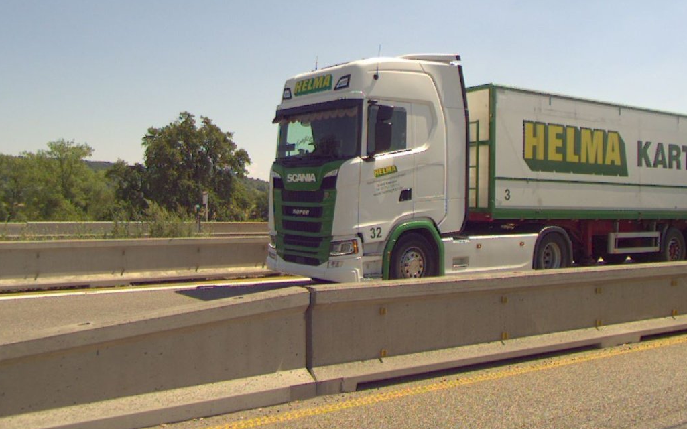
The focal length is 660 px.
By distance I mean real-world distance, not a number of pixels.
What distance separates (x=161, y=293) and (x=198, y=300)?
2.91 ft

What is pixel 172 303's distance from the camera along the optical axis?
9.44 metres

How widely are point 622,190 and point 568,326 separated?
28.7 feet

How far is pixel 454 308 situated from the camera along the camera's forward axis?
612 cm

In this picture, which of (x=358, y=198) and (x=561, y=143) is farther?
(x=561, y=143)

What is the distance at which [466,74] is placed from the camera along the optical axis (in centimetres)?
1184

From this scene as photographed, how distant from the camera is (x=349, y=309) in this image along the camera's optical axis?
17.7 ft

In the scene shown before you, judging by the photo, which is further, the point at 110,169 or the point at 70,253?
the point at 110,169

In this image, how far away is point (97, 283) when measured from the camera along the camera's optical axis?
11042 millimetres

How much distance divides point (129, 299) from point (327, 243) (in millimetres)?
3465

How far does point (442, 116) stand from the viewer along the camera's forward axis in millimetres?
11498

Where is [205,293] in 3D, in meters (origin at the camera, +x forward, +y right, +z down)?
(10.82, -2.30, 1.25)

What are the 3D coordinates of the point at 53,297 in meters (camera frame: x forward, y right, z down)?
(9.95, -4.55, 1.26)

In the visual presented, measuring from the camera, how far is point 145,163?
63.1m

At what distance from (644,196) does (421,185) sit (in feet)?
22.6

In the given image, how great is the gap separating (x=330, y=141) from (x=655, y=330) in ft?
18.5

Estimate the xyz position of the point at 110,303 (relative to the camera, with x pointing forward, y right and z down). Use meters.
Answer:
(9.39, -3.41, 1.26)

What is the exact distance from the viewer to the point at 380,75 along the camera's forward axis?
10.7m

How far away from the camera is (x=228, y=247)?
42.1ft

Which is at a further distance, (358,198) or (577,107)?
(577,107)

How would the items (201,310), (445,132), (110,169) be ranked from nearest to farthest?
1. (201,310)
2. (445,132)
3. (110,169)

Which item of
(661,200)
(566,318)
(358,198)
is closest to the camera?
(566,318)

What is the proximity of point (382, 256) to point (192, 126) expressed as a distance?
5119cm
